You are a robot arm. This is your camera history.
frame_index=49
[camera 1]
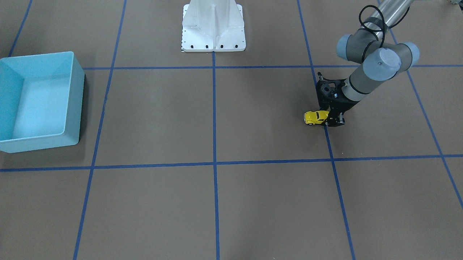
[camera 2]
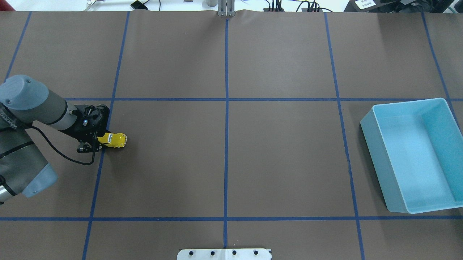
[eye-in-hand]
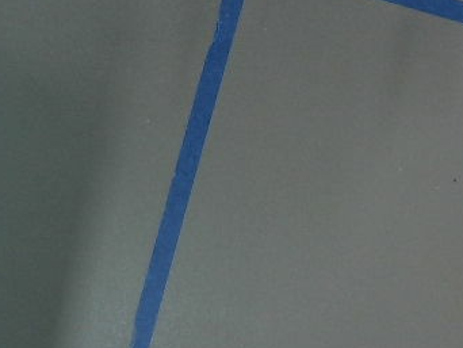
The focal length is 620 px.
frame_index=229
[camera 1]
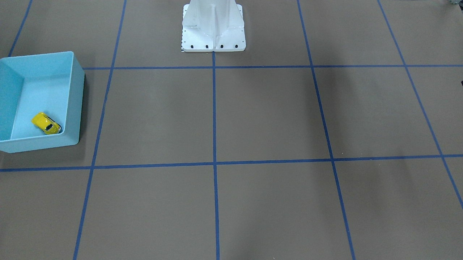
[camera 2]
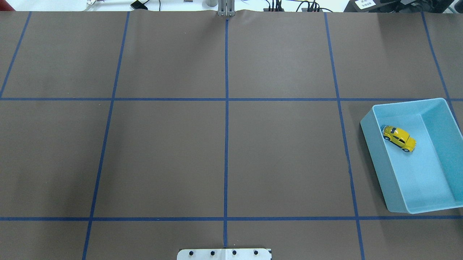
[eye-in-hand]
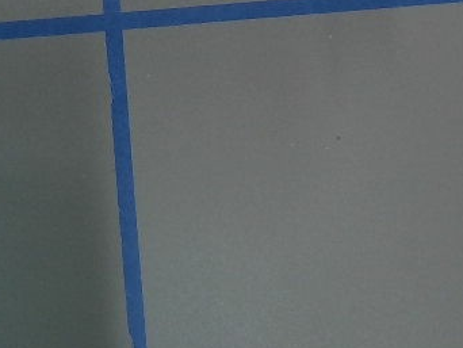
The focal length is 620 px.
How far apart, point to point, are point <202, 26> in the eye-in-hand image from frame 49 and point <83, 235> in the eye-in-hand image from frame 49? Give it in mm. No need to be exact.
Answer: 114
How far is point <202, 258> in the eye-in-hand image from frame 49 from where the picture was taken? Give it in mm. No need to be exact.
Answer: 306
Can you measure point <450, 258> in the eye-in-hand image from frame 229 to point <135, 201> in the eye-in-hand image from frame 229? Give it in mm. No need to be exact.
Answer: 192
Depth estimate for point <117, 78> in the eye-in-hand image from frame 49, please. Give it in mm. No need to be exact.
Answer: 289
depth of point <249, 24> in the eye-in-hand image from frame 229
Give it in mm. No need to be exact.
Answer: 364
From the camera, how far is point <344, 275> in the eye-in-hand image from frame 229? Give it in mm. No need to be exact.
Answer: 382
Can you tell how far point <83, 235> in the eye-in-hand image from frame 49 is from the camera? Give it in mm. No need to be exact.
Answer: 299
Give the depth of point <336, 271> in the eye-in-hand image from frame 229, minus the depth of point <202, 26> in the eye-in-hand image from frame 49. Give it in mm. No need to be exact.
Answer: 93
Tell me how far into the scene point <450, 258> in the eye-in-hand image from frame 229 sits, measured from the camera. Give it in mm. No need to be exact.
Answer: 382
